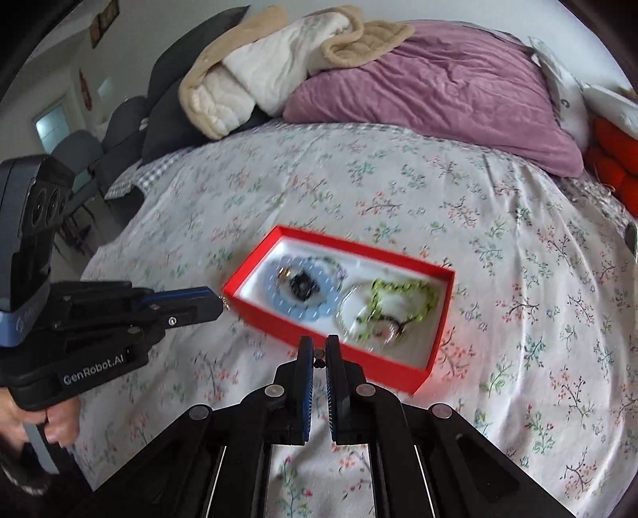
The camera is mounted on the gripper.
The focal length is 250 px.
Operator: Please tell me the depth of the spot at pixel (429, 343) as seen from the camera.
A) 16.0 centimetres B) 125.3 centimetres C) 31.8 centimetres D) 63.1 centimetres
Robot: A
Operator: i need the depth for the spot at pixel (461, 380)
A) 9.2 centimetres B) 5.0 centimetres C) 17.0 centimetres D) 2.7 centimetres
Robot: C
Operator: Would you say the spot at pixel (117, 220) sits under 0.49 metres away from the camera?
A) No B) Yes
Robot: A
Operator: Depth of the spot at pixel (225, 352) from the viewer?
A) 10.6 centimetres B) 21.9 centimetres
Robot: B
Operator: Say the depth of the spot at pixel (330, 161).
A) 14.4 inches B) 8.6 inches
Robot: A
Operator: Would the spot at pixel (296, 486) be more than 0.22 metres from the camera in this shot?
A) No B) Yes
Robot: A
